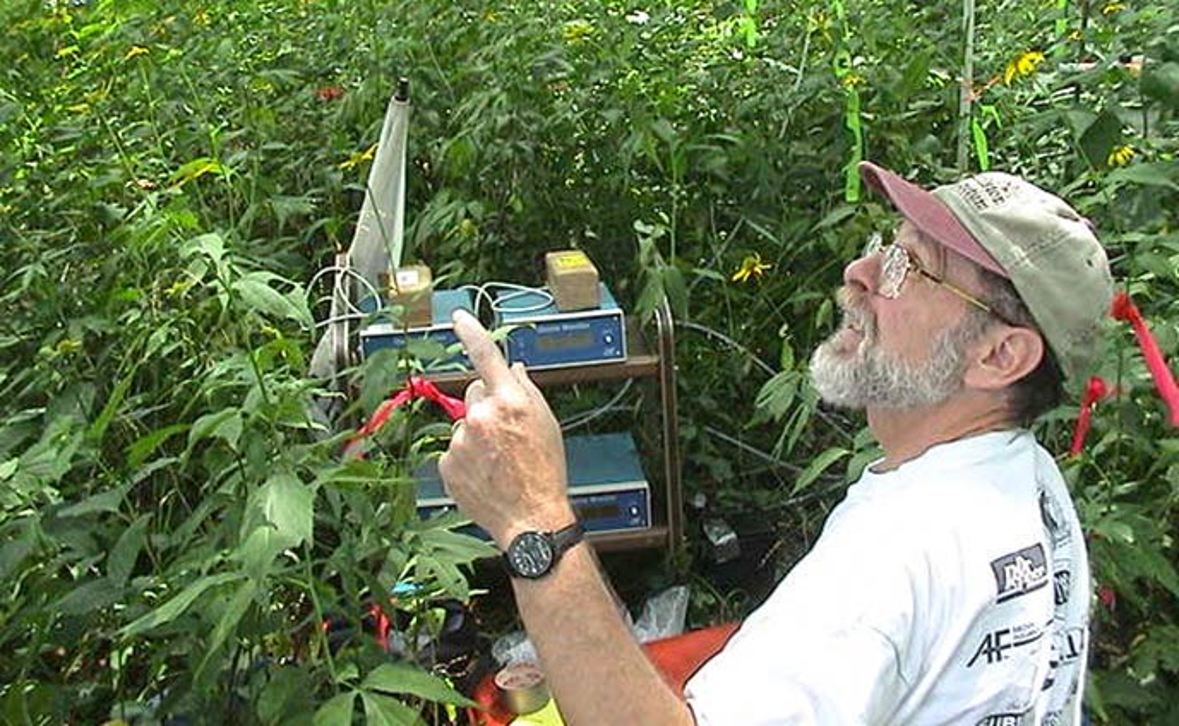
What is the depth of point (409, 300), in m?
2.854
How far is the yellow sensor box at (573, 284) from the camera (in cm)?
296.5
